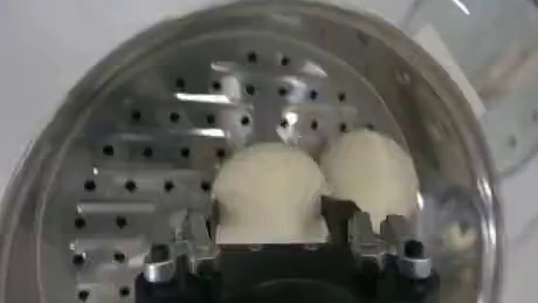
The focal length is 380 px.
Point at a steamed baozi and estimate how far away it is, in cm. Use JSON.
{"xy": [270, 190], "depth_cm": 20.0}
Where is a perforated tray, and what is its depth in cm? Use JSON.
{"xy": [172, 147], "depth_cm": 25.2}
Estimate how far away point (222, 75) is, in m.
0.263
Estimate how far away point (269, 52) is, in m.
0.272
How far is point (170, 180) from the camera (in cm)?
25.2
